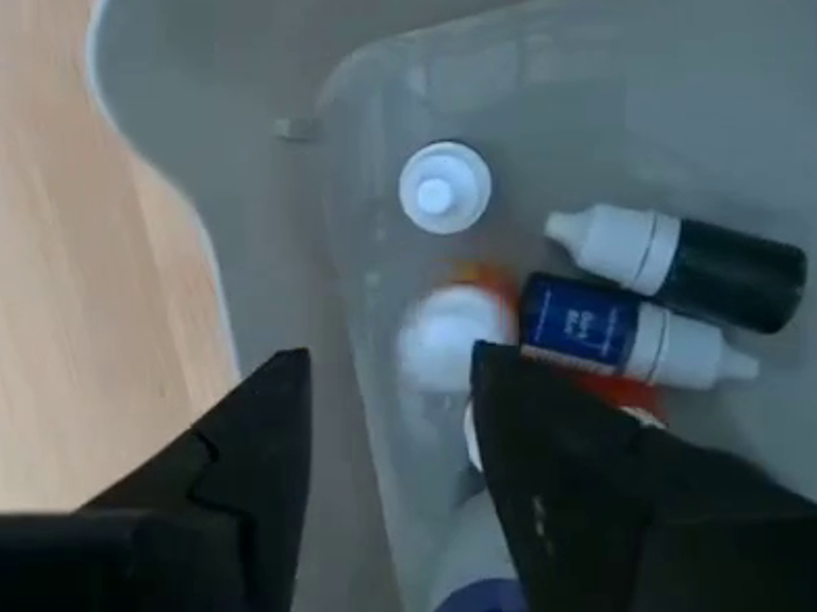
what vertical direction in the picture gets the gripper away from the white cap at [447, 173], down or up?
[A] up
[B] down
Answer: B
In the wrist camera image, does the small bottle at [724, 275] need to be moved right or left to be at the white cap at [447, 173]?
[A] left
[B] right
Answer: A
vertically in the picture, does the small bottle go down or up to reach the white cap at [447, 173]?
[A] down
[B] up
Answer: B
